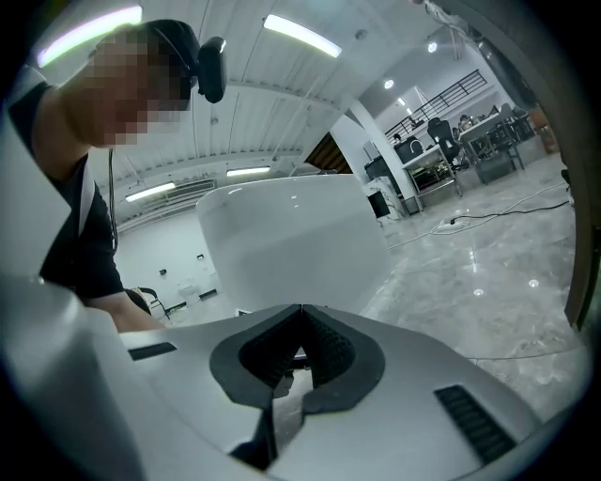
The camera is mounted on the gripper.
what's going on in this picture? a gripper's jaws are in the foreground of a big bright indoor room, with a person wearing something on their head leaning in on the left and desks and chairs in the back.
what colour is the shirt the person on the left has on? black, or very dark
Which sits further from the lens, the point @ (x=291, y=240) or the point at (x=244, y=150)? The point at (x=244, y=150) is the farther one.
what depth is the point at (x=375, y=167) at
I need it in centimetres. Close to 275.6cm.
Which of these two is further from the camera: the point at (x=392, y=308), the point at (x=423, y=236)? The point at (x=423, y=236).
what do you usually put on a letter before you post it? a stamp
